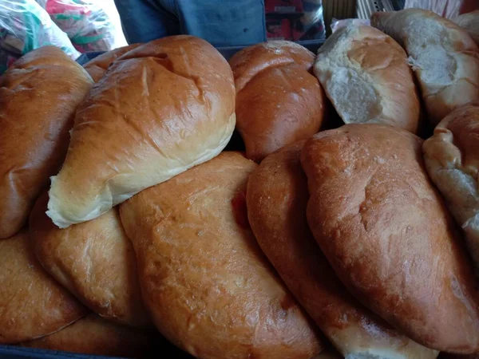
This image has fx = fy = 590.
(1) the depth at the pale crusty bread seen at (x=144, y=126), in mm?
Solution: approx. 558 mm
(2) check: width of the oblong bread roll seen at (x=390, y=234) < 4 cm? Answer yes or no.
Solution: no
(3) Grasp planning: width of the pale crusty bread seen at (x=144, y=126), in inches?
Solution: approx. 4.7 in
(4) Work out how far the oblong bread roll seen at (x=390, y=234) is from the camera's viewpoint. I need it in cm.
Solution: approx. 47.6 cm
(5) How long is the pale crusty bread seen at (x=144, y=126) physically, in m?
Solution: approx. 0.228 m
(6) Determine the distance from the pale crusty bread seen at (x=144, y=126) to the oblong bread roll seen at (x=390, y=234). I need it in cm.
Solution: approx. 24.6 cm
